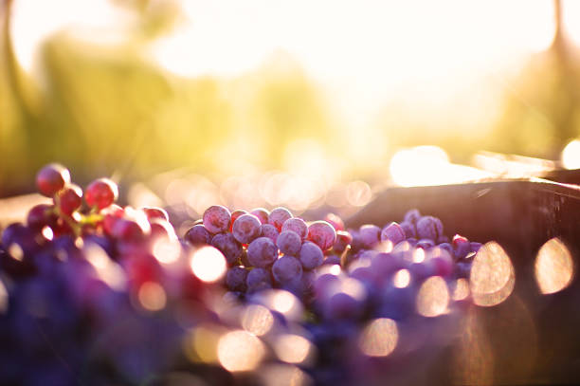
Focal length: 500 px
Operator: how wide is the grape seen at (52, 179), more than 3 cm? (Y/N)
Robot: N
